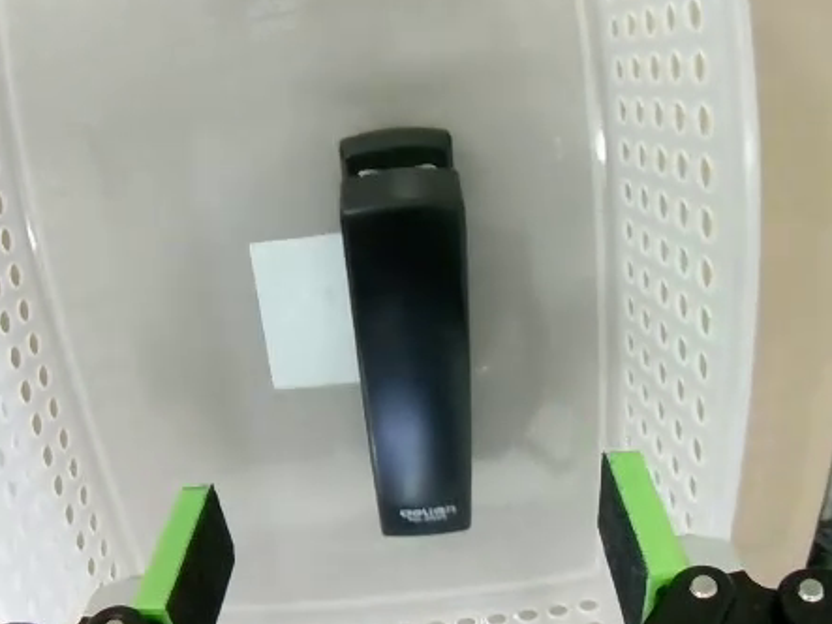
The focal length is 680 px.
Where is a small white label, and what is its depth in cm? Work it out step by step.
Location: (299, 312)
Endpoints: (294, 239), (316, 388)
Size in the image = sqrt((316 - 294)^2 + (388 - 239)^2) = 151 px
Actual size: about 5.0 cm
Depth = focal length * actual size / size in the image = 680 * 5.0 / 151 = 22.5 cm
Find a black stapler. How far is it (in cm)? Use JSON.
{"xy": [406, 329], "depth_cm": 16.6}
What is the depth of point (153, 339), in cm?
22.2
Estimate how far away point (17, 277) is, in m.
0.206
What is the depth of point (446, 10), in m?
0.186
